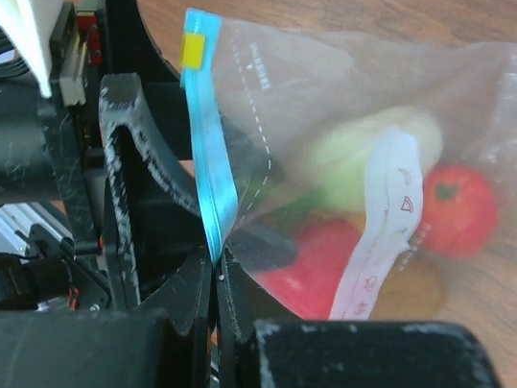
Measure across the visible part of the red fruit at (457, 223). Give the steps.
Physical size ≈ 7.2 cm
Edge pixels: (453, 256), (465, 167)
Size in pixels = √((465 - 453)² + (256 - 167)²) = 90 px
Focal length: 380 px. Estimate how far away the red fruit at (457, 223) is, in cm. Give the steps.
Distance = focal length · physical size / size in pixels = 380 · 7.2 / 90 = 30.4 cm
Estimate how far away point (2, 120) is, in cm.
14.5
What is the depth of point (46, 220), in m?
0.60
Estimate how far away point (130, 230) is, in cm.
13.4
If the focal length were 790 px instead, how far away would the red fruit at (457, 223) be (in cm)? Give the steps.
Distance = focal length · physical size / size in pixels = 790 · 7.2 / 90 = 63.2 cm
